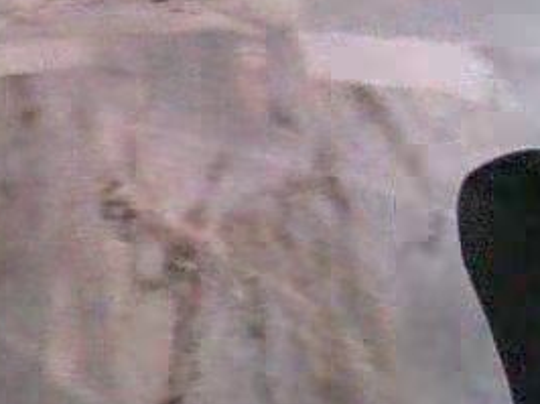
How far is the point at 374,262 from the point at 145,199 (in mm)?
279

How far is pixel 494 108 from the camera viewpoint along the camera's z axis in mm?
1168

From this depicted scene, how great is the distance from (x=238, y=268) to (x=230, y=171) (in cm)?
14.3

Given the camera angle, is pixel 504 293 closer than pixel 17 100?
Yes

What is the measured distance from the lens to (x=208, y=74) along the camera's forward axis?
3.773 feet

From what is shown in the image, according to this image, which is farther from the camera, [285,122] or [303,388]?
[285,122]

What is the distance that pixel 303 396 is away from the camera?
88.7cm

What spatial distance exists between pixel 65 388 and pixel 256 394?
0.20 metres

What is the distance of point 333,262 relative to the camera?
0.99 m

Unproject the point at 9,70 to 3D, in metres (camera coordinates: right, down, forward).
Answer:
(-0.361, -0.182, 1.111)

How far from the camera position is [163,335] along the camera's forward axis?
0.91 meters

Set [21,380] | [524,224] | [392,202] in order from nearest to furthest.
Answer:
1. [524,224]
2. [21,380]
3. [392,202]

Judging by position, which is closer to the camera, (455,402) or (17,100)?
(455,402)

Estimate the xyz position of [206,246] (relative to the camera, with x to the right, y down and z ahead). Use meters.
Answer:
(-0.076, 0.052, 0.978)

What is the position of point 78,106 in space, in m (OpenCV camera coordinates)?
(-0.256, -0.126, 1.085)

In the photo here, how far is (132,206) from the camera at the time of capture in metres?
1.00

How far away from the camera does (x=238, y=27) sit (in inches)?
47.75

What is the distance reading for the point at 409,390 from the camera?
0.91m

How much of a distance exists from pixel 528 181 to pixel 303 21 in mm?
1175

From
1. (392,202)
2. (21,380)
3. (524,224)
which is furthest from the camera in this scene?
(392,202)

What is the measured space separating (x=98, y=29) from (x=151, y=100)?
165 millimetres

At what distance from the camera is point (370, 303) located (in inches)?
37.87

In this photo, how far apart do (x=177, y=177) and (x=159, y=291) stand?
163 mm
